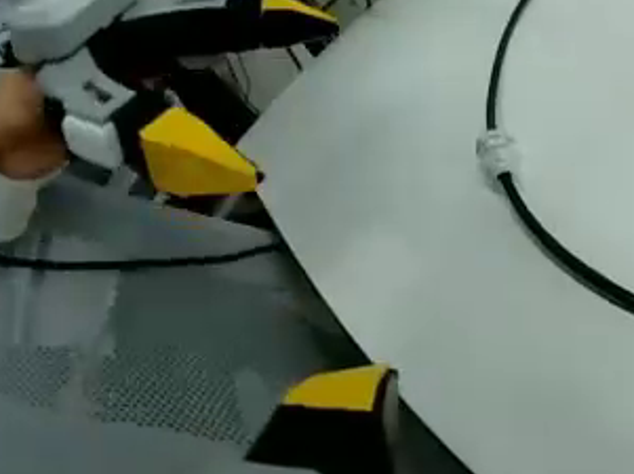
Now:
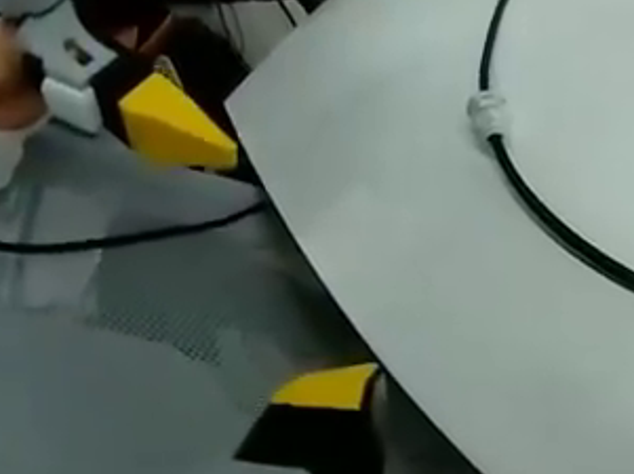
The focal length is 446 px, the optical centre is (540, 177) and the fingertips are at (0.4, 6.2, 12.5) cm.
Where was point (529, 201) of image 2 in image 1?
[541, 236]
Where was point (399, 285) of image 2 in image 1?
[415, 321]
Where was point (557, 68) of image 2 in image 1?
[561, 104]
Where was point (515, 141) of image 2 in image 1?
[524, 179]
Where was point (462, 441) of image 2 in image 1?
[479, 467]
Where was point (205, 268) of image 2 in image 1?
[221, 310]
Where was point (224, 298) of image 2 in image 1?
[240, 339]
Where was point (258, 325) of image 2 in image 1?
[275, 367]
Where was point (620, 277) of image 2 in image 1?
[627, 303]
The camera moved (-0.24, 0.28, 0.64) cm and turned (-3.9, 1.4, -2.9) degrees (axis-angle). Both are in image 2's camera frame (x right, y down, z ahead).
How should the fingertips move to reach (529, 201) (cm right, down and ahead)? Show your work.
In image 1: (541, 236)
Lens distortion: small
With the camera's turn undone = (541, 236) rotated by (3.9, -1.4, 2.9) degrees = (528, 205)
Disparity in y = 205 - 201 = 4 px, too small to triangulate
Estimated depth ≈ 22.6 cm
Right of the camera = (x - centre x) · depth / focal length = (529 - 540) · 22.6 / 446 = -0.6 cm
Down from the camera = (y - centre y) · depth / focal length = (201 - 177) · 22.6 / 446 = 1.2 cm
Offset = (right, down, depth) - fingertips = (-0.6, 1.2, 22.6) - (0.4, 6.2, 12.5) = (-1.0, -5.0, 10.1) cm
If I closed now, would that point be between the fingertips? no
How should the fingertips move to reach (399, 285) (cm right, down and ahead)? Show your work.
In image 1: (415, 321)
Lens distortion: small
With the camera's turn undone = (415, 321) rotated by (3.9, -1.4, 2.9) degrees = (399, 282)
Disparity in y = 282 - 285 = -3 px, too small to triangulate
Estimated depth ≈ 22.7 cm
Right of the camera ≈ -7.6 cm
Down from the camera ≈ 5.8 cm
Offset = (right, down, depth) - fingertips = (-7.6, 5.8, 22.7) - (0.4, 6.2, 12.5) = (-8.0, -0.4, 10.2) cm
If I closed now, would that point be between the fingertips? no
